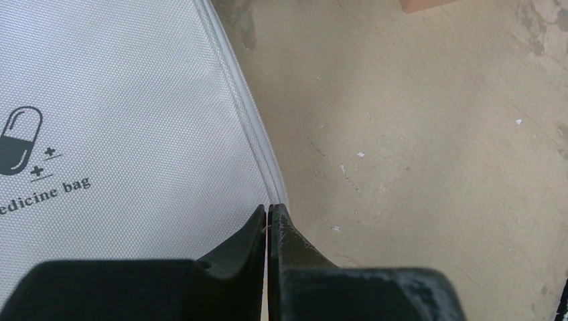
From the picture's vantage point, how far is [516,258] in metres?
0.27

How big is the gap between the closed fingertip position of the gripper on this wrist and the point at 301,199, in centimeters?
11.3

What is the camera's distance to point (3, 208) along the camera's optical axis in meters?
0.15

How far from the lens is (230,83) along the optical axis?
166mm

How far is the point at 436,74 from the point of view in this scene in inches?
10.99

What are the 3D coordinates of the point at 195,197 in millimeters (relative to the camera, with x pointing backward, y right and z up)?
(-163, -52, -19)

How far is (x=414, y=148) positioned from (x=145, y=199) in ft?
0.76

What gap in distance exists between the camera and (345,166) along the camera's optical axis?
26.4 centimetres

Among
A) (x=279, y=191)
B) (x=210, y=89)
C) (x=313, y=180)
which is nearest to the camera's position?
(x=279, y=191)

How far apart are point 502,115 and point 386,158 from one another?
0.419 ft

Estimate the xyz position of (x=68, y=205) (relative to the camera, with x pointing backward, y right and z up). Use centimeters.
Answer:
(-15.9, -12.3, -2.4)

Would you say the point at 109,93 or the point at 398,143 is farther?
the point at 398,143

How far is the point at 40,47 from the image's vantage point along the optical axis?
16.4 cm

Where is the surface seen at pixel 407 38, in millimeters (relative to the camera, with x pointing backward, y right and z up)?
(-280, 117, 122)

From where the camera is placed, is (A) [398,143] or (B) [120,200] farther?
(A) [398,143]

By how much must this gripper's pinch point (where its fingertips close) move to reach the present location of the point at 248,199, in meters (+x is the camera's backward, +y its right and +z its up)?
(-0.008, -0.014, 0.005)

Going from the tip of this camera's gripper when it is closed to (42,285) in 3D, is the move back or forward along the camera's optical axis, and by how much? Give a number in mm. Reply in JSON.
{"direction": "back", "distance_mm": 116}

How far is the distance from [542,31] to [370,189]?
9.70 inches

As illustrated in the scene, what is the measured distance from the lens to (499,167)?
0.908ft

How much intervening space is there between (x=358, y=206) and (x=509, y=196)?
0.15 metres

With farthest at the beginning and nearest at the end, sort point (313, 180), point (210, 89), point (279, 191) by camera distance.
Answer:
point (313, 180), point (210, 89), point (279, 191)

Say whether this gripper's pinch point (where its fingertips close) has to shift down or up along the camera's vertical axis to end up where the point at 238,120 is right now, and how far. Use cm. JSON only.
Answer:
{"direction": "up", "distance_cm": 4.9}

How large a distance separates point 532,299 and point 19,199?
409 millimetres

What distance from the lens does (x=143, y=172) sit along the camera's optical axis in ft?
0.54

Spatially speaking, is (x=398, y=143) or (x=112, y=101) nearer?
(x=112, y=101)

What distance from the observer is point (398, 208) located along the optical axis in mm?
265

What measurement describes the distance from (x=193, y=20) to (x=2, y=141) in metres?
0.13
